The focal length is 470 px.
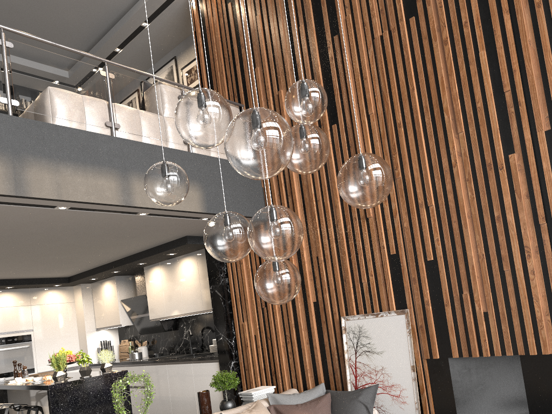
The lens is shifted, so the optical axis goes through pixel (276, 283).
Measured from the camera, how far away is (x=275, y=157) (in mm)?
1521

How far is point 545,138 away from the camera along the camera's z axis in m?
3.42

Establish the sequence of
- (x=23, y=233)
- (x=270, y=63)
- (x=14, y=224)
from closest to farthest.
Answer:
(x=14, y=224) < (x=23, y=233) < (x=270, y=63)

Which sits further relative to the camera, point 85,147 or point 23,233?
point 23,233

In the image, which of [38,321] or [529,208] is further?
[38,321]

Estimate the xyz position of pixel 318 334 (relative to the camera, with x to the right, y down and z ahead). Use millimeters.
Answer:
(444, 525, 4893)

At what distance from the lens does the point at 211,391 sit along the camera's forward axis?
19.4 ft

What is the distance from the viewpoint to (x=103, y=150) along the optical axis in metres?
3.93

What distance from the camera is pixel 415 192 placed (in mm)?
4113

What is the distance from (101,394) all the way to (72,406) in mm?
332

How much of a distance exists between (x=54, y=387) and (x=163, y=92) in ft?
10.5

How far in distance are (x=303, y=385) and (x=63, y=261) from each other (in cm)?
367

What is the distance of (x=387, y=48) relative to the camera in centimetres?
421

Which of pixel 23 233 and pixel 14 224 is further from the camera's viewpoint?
pixel 23 233

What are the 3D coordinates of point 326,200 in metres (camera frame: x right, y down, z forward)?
(0.51, -0.83, 4.72)

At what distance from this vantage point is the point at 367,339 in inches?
175

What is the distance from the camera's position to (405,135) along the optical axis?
4.16 m

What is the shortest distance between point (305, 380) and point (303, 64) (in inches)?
130

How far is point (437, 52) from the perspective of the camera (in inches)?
154

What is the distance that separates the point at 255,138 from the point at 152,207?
292 cm

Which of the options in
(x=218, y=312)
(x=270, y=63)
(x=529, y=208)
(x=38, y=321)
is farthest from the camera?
(x=38, y=321)

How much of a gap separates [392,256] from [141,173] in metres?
2.36

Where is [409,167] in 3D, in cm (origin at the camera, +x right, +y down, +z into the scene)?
(118, -102, 414)
